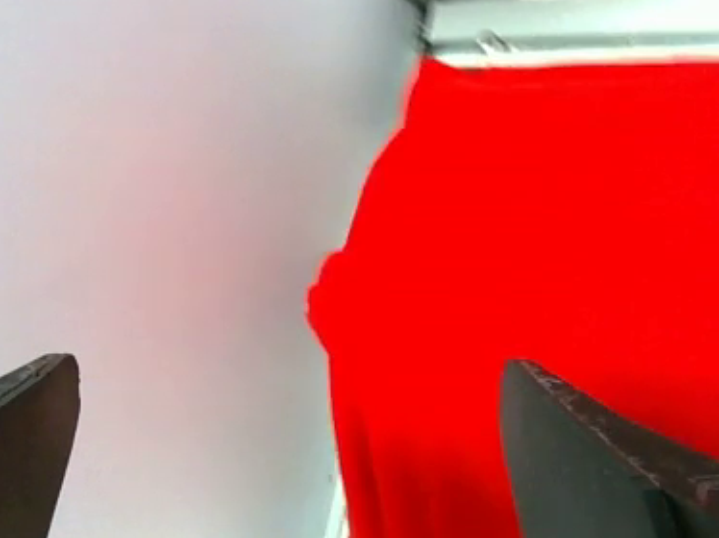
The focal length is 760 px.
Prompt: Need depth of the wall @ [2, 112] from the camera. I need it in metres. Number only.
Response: 0.227

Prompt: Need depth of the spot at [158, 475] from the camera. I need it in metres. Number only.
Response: 0.301

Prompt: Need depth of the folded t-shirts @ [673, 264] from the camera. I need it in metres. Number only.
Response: 0.274

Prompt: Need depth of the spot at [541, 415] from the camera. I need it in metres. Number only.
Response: 0.124

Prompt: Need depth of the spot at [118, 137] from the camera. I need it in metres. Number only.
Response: 0.263

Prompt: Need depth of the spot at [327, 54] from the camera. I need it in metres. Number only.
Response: 0.353

